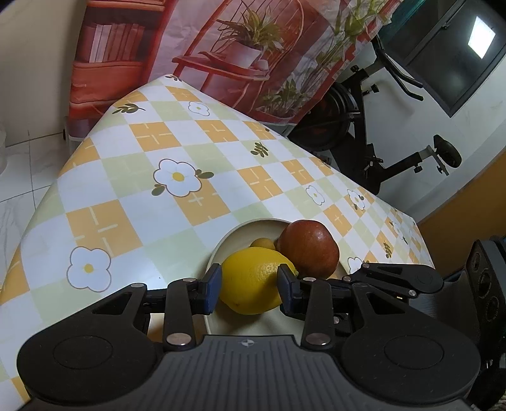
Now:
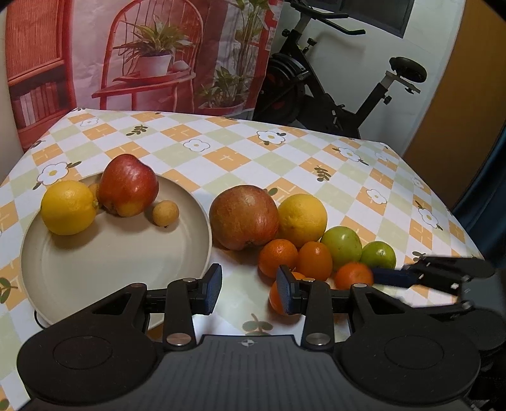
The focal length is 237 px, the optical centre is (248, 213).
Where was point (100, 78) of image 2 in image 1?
[188, 44]
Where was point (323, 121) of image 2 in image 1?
[353, 163]
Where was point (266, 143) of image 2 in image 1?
[355, 207]
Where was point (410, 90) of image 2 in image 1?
[440, 169]
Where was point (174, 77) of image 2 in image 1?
[251, 73]
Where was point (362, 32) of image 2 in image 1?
[420, 98]
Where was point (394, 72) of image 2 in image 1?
[435, 149]
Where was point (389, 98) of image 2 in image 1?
[420, 168]
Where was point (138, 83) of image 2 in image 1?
[219, 65]
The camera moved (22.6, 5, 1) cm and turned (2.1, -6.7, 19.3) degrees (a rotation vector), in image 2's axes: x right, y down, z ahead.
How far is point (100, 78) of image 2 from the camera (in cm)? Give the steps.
In image 1: (188, 44)
Lens distortion: too large to triangulate
Depth ≈ 55.3 cm
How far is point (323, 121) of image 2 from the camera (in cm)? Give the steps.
In image 1: (353, 163)
Lens distortion: too large to triangulate
Depth ≈ 124.4 cm
